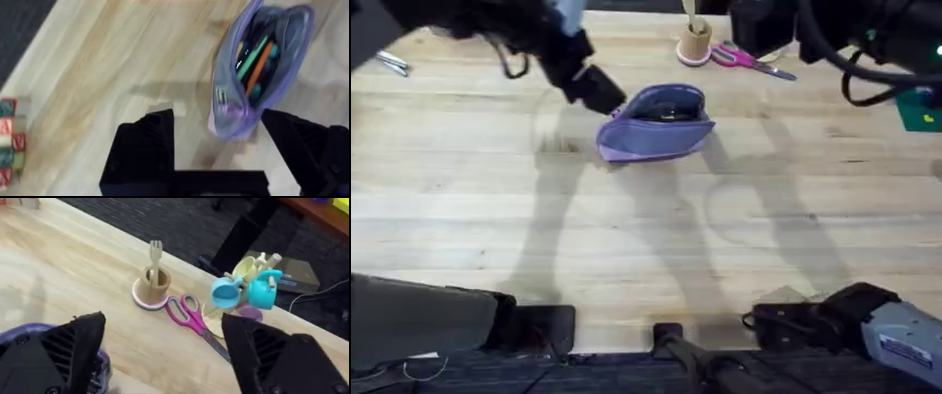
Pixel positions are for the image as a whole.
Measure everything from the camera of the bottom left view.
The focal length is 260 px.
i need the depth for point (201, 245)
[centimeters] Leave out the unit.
188.6
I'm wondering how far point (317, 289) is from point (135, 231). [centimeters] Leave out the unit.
130.2
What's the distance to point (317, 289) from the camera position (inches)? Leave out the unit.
71.3
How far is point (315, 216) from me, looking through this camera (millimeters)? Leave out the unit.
1118
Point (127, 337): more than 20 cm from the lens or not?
yes
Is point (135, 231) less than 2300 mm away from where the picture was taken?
yes
